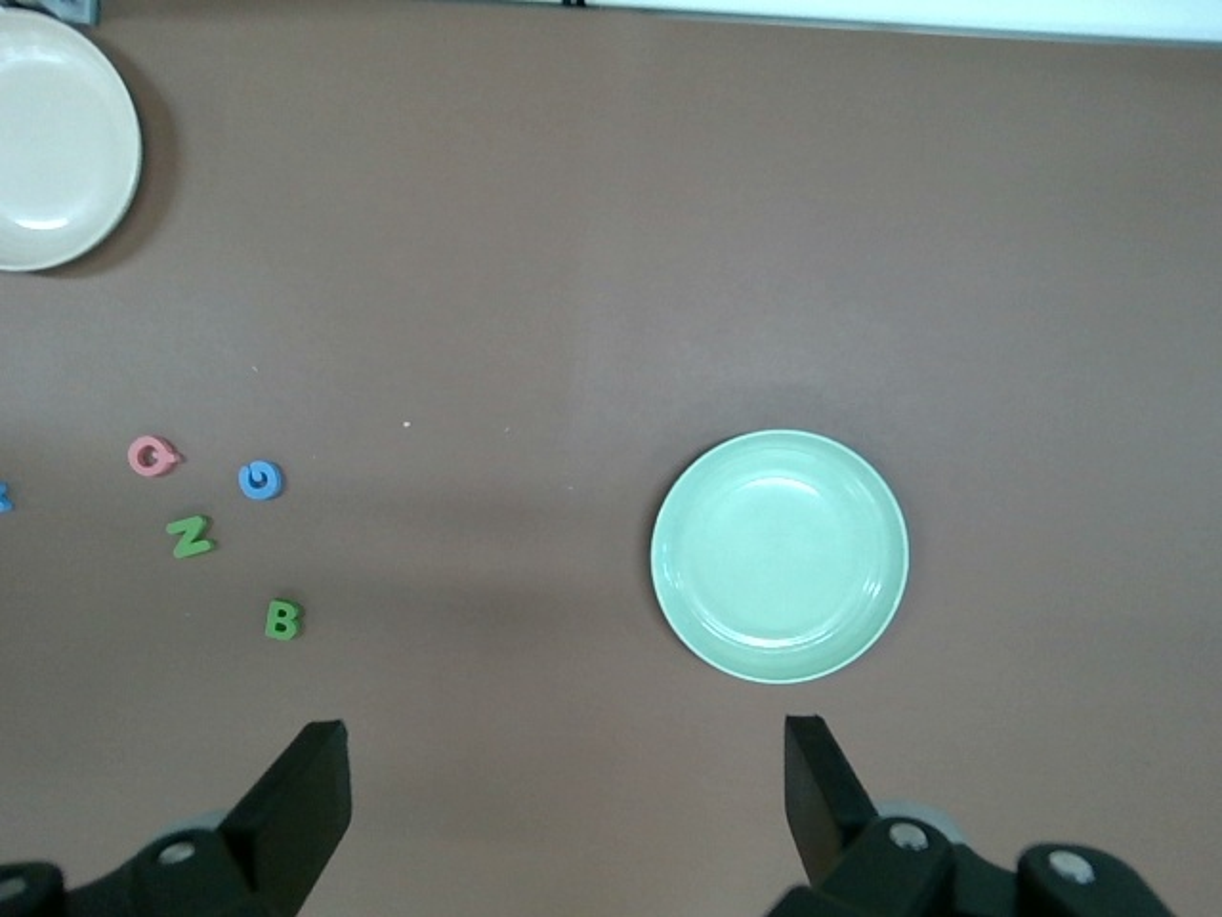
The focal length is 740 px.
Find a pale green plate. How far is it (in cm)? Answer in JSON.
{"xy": [778, 533], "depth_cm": 58.6}
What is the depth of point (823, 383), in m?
0.584
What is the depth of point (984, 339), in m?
0.577
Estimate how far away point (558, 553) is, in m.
0.598
